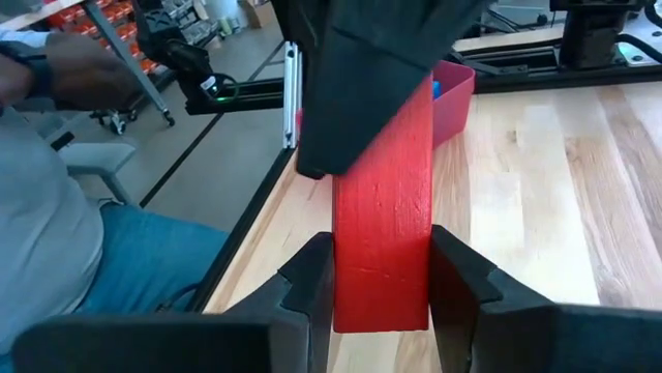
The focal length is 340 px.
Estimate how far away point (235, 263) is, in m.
0.35
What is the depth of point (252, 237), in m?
0.37
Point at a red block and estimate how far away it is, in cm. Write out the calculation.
Location: (383, 192)
Edges: (333, 204), (430, 206)
Span in the image = sqrt((430 - 333)^2 + (206 - 204)^2) = 97 px
Physical span: about 2.8 cm
Distance = focal length * physical span / span in the image = 340 * 2.8 / 97 = 9.8 cm
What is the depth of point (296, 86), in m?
0.48
